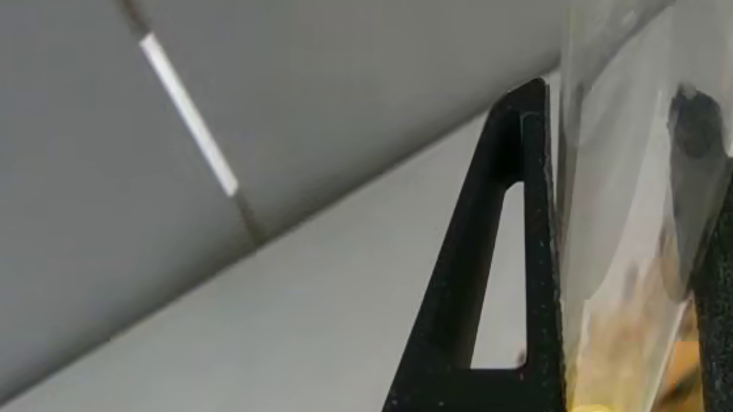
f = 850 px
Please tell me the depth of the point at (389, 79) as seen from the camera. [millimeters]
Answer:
463
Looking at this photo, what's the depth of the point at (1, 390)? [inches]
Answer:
18.8
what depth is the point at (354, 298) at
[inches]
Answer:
18.2
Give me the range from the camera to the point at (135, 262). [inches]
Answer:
18.3
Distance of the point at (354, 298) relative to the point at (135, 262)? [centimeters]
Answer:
11.1
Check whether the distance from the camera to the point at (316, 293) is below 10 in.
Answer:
No
